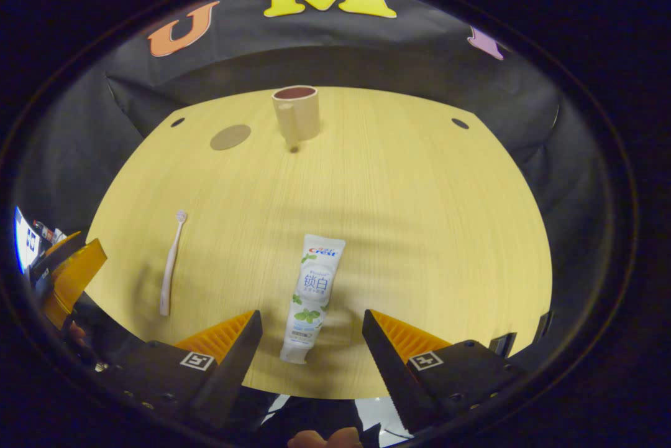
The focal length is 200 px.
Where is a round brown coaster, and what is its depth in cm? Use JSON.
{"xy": [230, 136], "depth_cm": 35.2}
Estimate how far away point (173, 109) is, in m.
0.497
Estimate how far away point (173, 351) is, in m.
0.063
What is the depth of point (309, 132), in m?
0.314
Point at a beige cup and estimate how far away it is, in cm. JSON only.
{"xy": [297, 112], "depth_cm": 27.7}
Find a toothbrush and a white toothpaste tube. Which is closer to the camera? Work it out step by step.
Toothbrush: pixel (170, 264), depth ≈ 22.6 cm
White toothpaste tube: pixel (310, 292), depth ≈ 19.0 cm
Compare the depths: 19.0 < 22.6
Closer to the camera: white toothpaste tube
